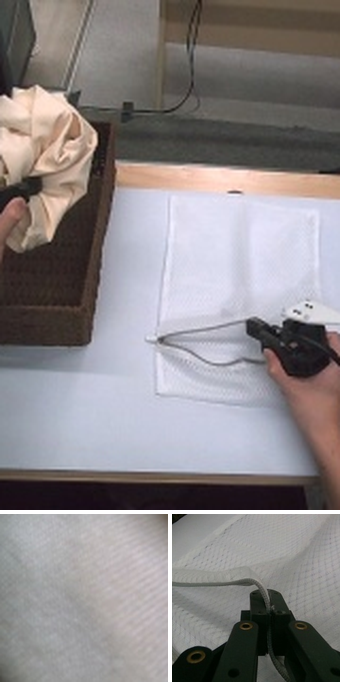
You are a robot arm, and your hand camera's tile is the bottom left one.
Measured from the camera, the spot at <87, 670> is 2 inches away.
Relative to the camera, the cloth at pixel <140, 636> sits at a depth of 2 inches.
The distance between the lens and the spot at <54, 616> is 2 inches.
